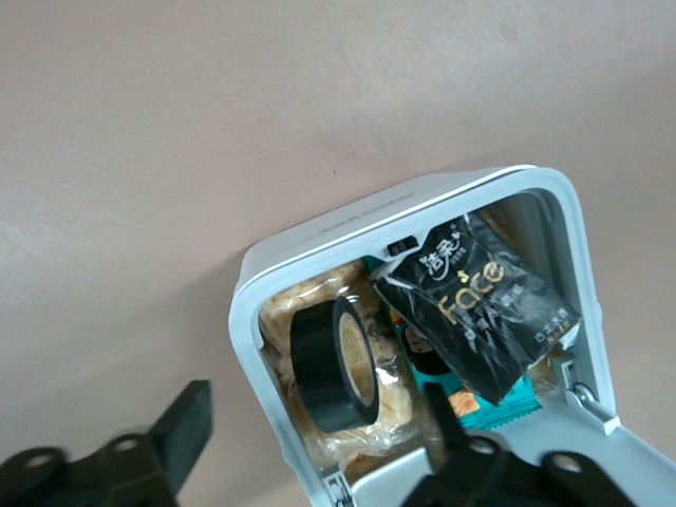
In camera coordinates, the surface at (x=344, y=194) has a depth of 268 millimetres.
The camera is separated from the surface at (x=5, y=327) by 243 millimetres.
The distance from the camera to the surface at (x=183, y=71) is 236 millimetres.
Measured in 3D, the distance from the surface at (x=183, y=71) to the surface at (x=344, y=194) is 120 millimetres.
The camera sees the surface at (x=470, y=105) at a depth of 274 millimetres.
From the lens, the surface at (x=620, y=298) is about 329 millimetres away.
